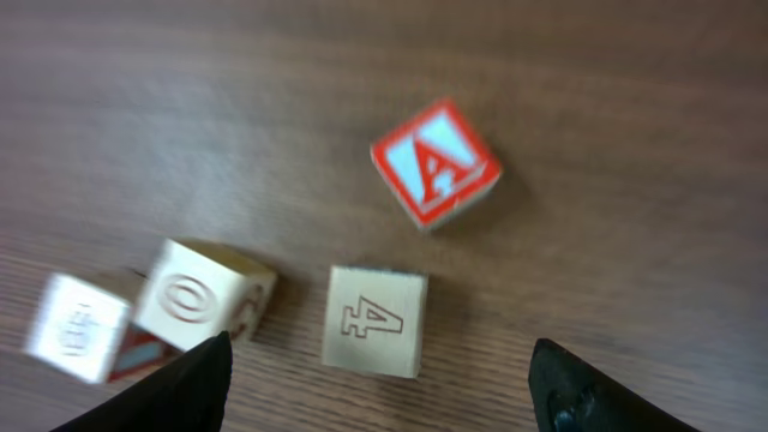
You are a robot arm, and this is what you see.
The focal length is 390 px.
### Quick one: lateral offset from the jaws to the cube @ [377, 299]?
Left 1 mm

